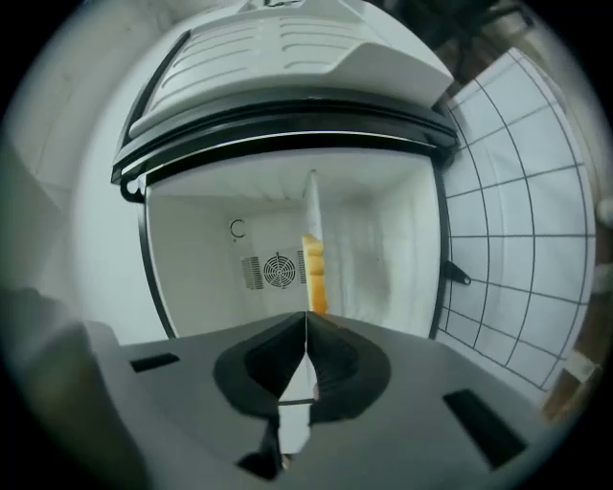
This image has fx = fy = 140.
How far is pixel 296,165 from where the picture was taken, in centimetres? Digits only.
15.8
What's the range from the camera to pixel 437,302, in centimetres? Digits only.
17.1
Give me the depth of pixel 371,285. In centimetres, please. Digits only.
35.9
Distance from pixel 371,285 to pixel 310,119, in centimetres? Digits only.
37.8
